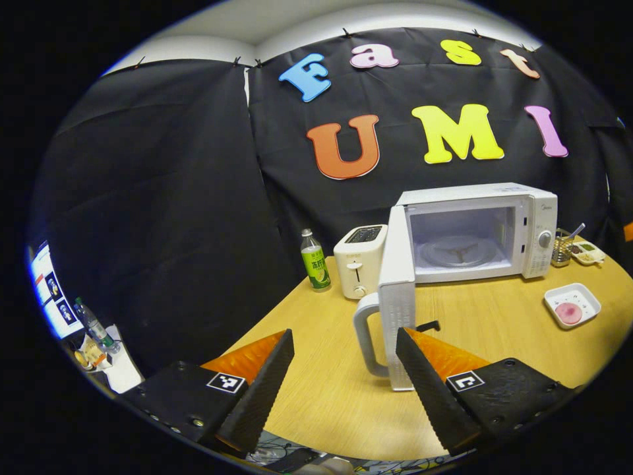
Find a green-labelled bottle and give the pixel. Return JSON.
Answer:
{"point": [314, 261]}
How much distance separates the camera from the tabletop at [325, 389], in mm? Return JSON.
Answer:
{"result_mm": 251}
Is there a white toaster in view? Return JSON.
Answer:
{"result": true}
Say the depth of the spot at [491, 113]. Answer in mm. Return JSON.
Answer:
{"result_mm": 472}
